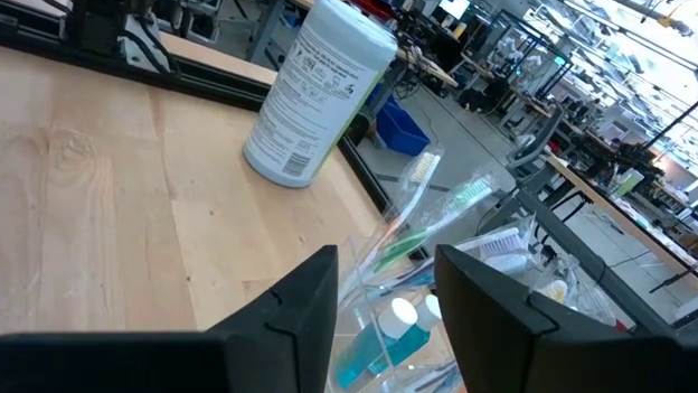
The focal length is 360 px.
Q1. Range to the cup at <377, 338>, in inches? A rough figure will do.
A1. 11 inches or so.

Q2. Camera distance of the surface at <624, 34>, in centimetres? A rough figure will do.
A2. About 451 centimetres from the camera.

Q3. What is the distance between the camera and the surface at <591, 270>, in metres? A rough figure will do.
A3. I'd say 2.18 metres.

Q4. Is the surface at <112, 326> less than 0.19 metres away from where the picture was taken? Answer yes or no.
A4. no

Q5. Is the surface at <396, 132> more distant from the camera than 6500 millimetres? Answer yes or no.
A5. no

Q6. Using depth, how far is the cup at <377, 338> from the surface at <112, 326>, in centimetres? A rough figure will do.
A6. I'd say 18 centimetres.

